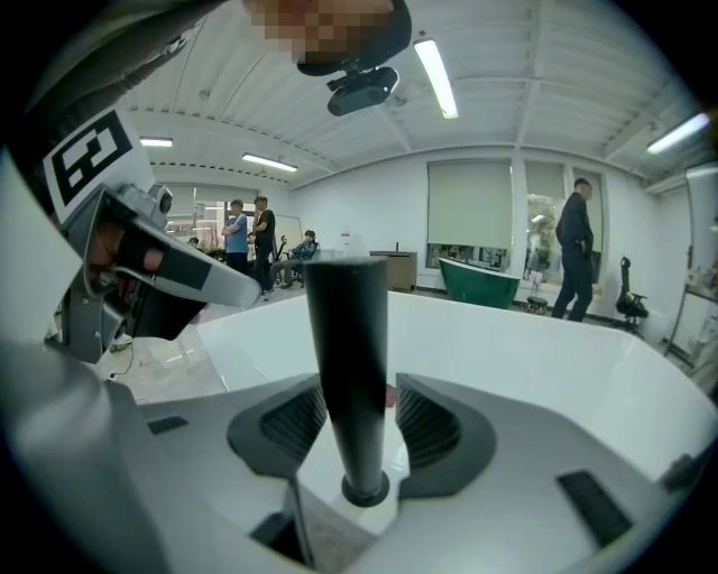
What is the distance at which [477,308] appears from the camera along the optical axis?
54.2 centimetres

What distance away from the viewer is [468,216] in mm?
2484

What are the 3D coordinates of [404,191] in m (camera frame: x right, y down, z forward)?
(0.803, -1.848, 2.896)

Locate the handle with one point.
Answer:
(348,360)

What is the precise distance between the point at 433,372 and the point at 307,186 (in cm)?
493.0

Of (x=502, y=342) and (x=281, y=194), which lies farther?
(x=281, y=194)

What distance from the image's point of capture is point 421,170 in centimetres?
264.5

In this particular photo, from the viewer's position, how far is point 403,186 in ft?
9.462

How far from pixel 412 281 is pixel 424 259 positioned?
1.971 feet

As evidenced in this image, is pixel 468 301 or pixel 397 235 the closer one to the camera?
pixel 468 301

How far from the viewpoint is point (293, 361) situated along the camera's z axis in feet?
1.373

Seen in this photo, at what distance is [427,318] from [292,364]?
1.641 feet

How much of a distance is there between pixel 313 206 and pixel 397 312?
14.006 ft

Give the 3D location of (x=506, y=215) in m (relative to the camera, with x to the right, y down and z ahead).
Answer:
(2.373, -1.193, 2.142)

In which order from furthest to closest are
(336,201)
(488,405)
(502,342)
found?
(336,201)
(502,342)
(488,405)

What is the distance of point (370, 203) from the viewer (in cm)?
327.1

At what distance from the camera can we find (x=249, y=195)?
3512 mm

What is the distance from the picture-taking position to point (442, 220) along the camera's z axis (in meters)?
2.725
